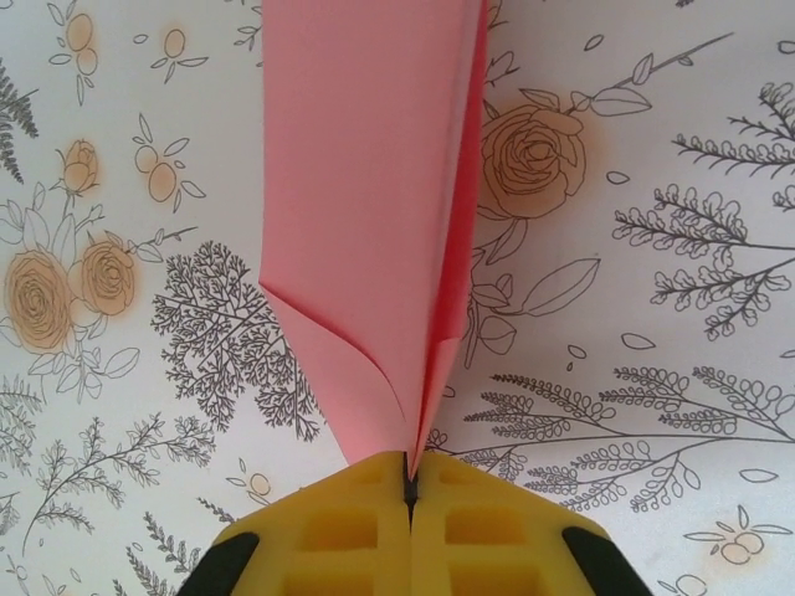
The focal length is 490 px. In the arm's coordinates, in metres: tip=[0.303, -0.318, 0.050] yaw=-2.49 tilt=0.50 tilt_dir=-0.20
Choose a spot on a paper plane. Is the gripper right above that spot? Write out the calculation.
Paper plane: pixel (373, 211)
Going straight down, the gripper lands at: (456, 418)
Gap right in the image: about -0.017 m
Gap up in the image: about 0.054 m
Image right, in the arm's axes = (cos(yaw), sin(yaw)) = (cos(-2.49), sin(-2.49)) = (-0.795, -0.606)
Image up, in the arm's axes = (-sin(yaw), cos(yaw)) = (0.606, -0.795)
Move = gap right * image right + gap up * image up = -0.017 * (-0.795, -0.606) + 0.054 * (0.606, -0.795) = (0.046, -0.033) m
New position = tip + move = (0.303, -0.318) + (0.046, -0.033) = (0.349, -0.351) m
Distance to move = sqrt(0.046^2 + (-0.033)^2) = 0.057 m
Lined up (within 0.02 m)? 0.057 >= 0.02, so no
